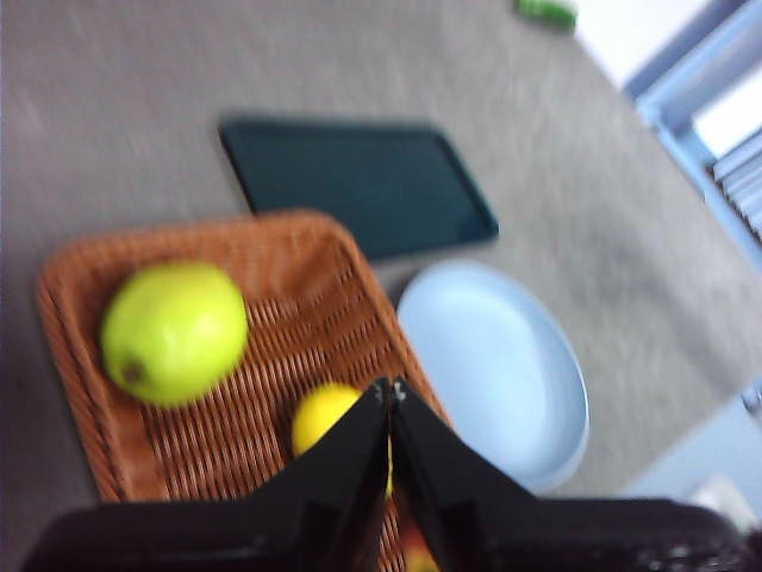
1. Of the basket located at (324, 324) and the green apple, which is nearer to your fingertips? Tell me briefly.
Should be the green apple.
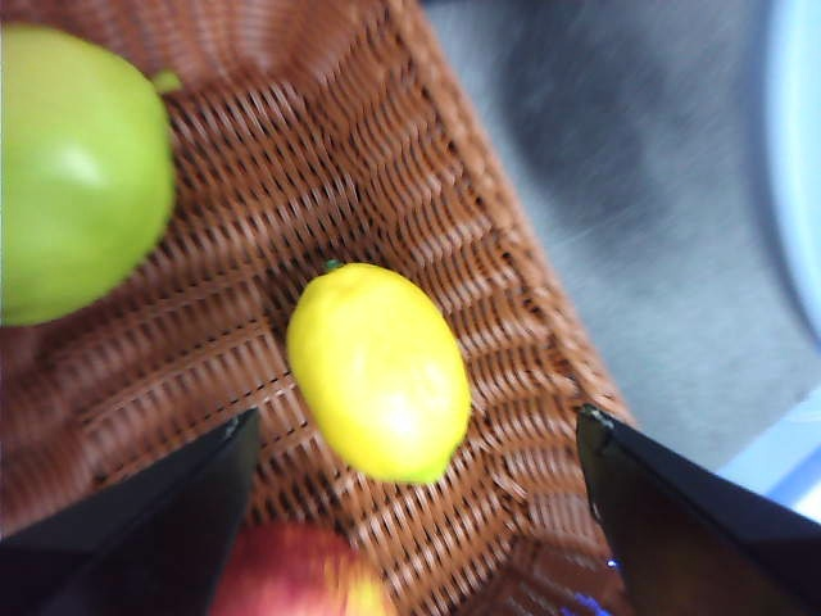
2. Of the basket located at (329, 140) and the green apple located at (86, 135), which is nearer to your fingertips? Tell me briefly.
Should be the green apple.
